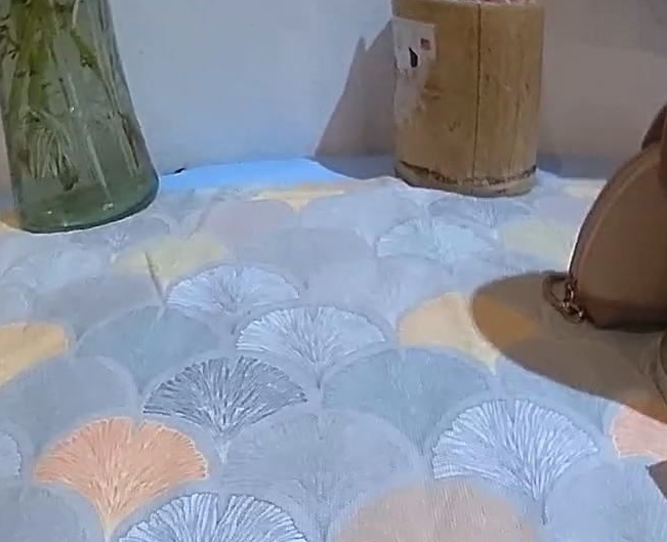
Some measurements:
Question: From where this photo was taken, how far away is the surface at (536, 519)?
Answer: 16.8 cm

Question: please estimate depth for the surface at (399, 348)
Answer: 23.7 cm

Question: Need to know the nearer one: the surface at (119, 258) or the surface at (228, 108).
Answer: the surface at (119, 258)

Question: Tell me the distance from the viewpoint to the surface at (632, 357).
Answer: 23.2 cm

Question: What depth would a depth sensor at the camera report for the surface at (69, 76)?
Answer: 33.6 cm

